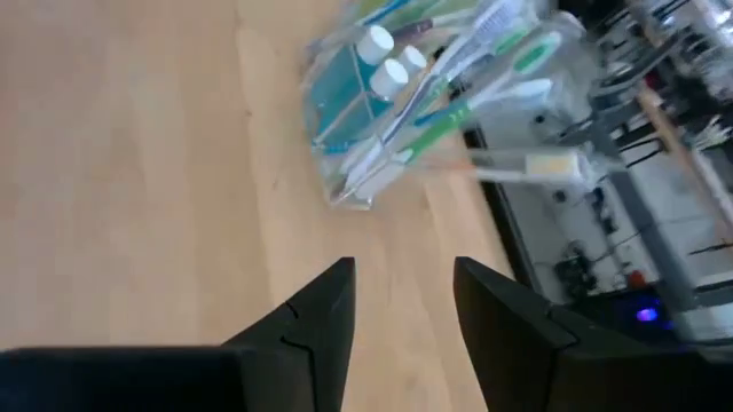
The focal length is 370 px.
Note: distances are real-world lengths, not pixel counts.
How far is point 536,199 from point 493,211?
2.316 metres

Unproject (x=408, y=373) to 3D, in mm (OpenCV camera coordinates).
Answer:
(31, 131, 290)

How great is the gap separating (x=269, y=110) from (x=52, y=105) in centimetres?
14.3

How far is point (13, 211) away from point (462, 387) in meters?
0.329

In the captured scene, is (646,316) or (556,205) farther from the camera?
(556,205)

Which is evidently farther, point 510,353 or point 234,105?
point 234,105

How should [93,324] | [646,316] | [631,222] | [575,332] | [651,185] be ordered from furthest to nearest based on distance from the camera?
[651,185] → [631,222] → [646,316] → [93,324] → [575,332]

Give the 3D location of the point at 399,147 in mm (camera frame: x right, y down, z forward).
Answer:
(24, -46, 284)

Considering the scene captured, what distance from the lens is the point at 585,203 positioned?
2.807m

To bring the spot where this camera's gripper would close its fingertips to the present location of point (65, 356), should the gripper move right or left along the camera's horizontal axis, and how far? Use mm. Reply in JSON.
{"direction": "left", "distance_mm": 39}

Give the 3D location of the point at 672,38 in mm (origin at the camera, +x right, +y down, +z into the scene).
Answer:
(2236, -1244, 2698)

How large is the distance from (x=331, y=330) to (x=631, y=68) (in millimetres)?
3762

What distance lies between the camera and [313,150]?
323 millimetres

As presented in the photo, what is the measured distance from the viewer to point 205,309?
0.219 metres

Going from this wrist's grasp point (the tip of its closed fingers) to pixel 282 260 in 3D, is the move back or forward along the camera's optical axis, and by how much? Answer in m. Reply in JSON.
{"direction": "forward", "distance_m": 0.154}

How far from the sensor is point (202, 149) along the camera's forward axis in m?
0.260

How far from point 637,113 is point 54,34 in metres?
2.869

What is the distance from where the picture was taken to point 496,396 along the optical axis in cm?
7.9

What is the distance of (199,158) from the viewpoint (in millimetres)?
256

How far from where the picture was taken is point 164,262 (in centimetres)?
21.6

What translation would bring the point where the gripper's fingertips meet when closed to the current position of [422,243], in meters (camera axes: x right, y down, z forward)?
(0.042, 0.016, 0.254)

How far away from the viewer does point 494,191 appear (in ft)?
1.524

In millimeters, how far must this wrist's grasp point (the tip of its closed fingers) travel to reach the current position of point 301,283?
170

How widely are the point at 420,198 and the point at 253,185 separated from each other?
18.2 cm

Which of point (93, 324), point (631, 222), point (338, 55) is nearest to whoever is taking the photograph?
point (93, 324)

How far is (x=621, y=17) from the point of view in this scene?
18.384 feet
